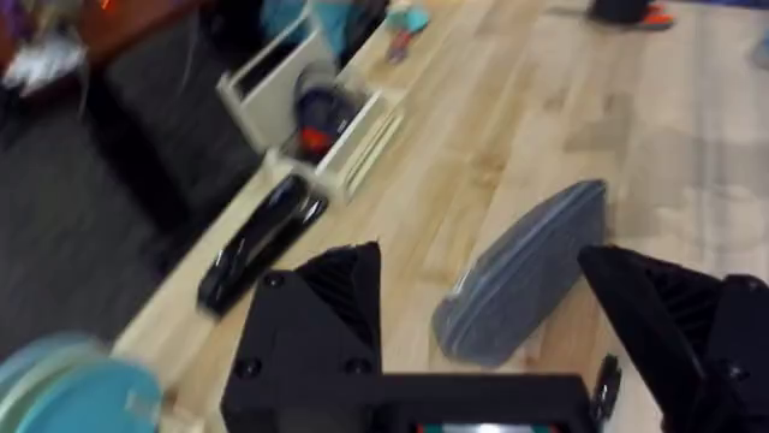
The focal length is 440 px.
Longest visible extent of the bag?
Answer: ~8.9 inches
